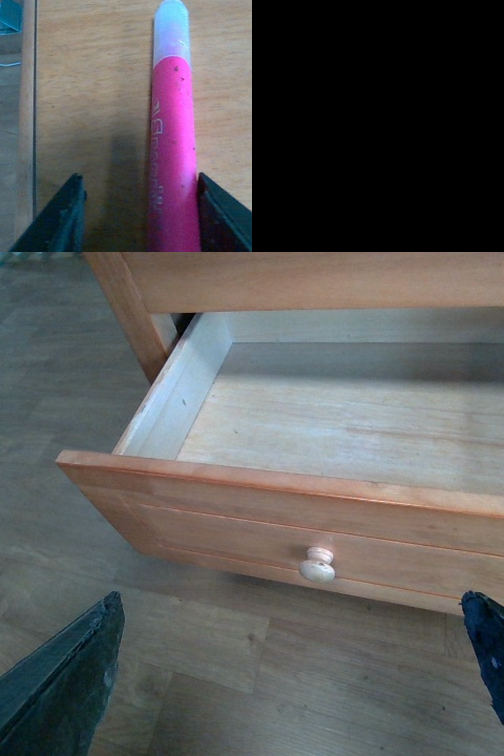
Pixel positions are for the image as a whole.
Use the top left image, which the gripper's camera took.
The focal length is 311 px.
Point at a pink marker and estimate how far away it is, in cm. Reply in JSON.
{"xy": [172, 169], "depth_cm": 9.9}
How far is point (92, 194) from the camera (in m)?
0.111
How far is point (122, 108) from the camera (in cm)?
12.9
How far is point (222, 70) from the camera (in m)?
0.137
